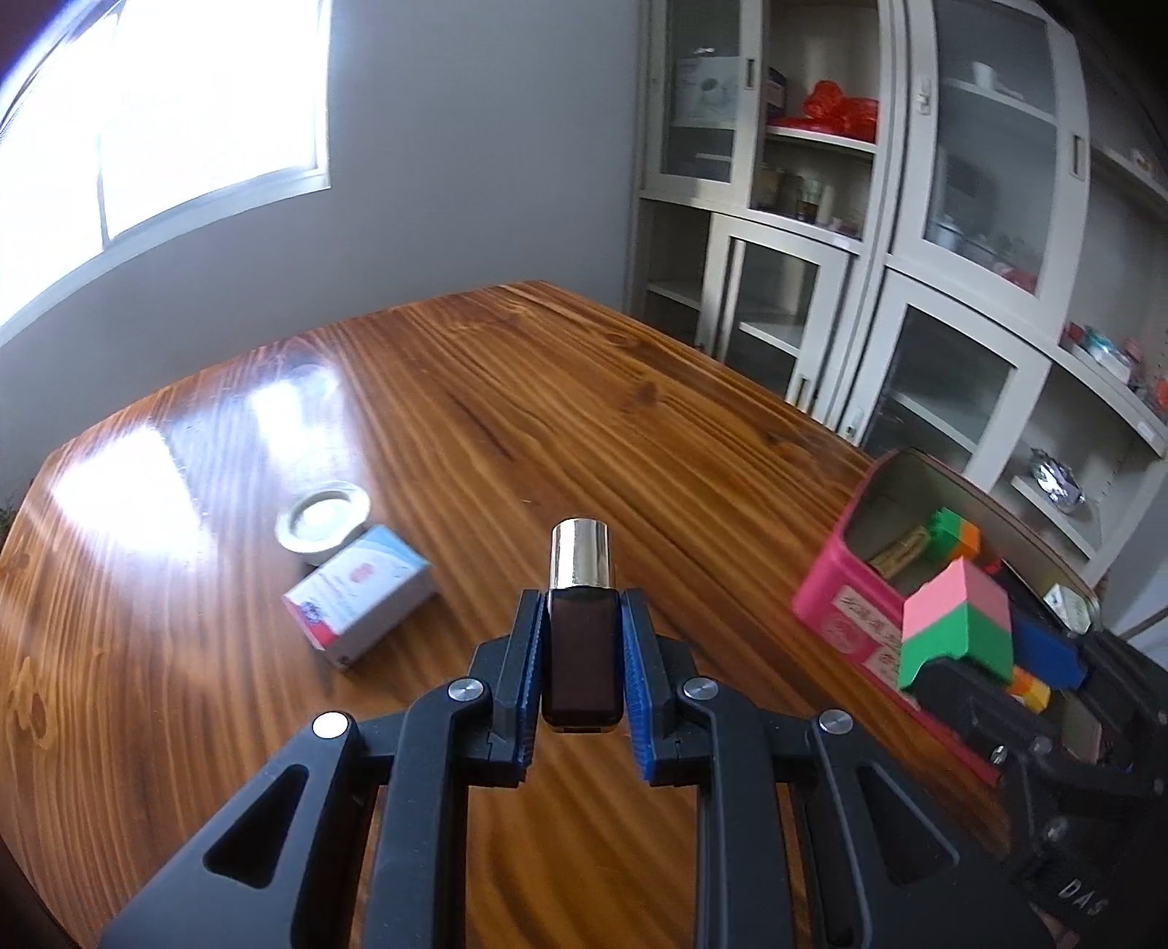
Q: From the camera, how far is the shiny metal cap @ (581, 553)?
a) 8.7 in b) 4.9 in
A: b
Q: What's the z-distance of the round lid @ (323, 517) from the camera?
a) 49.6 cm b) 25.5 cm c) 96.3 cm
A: b
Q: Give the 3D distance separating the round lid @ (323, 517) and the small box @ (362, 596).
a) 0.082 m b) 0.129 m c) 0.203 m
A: a
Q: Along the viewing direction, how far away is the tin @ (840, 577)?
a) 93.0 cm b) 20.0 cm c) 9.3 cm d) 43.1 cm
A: b
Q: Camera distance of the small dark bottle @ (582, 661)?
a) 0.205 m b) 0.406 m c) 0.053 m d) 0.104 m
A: d
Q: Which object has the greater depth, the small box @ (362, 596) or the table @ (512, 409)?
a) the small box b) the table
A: b
